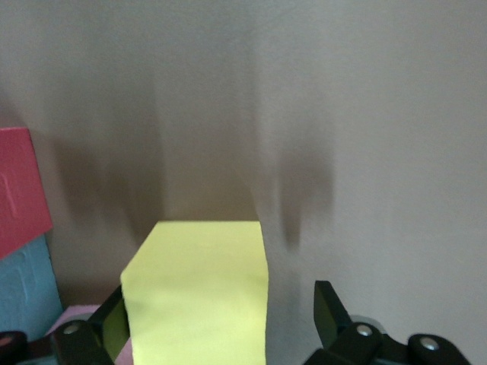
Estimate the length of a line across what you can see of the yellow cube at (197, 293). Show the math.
True span ≈ 6.0 cm
Edge pixels: (122, 293), (267, 293)
Span in the image = 267 - 122 = 145 px
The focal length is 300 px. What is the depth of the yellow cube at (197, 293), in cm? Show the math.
Distance = focal length × true span / span in the image = 300 × 6.0 / 145 = 12.4 cm
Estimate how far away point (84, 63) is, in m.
0.156
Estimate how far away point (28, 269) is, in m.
0.164
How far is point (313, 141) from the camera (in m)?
0.167
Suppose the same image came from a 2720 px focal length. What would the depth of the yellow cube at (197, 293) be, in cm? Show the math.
Distance = focal length × true span / span in the image = 2720 × 6.0 / 145 = 112.6 cm
